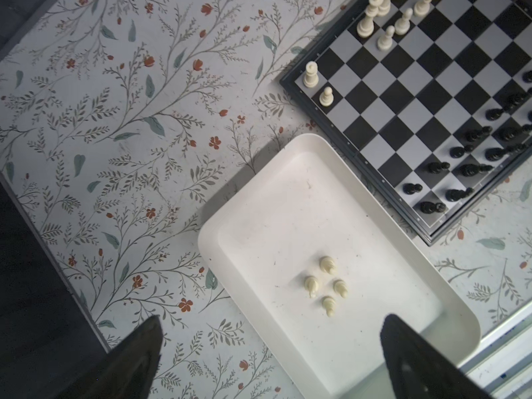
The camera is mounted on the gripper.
Question: Does the board at pixel x=416, y=93 have to shift right or left so it's in the horizontal middle of the photo?
Answer: left

Question: gripper too close to the white tray at pixel x=305, y=212. which way should it move sideways, left or right?
Answer: left

Question: In relation to the black pawn at pixel x=409, y=189, is the white tray at pixel x=305, y=212 right or left in the image?
Answer: left

Question: Moving the board at pixel x=416, y=93 toward the black pawn at pixel x=409, y=189: up or down, as seen in the picture?
Answer: down

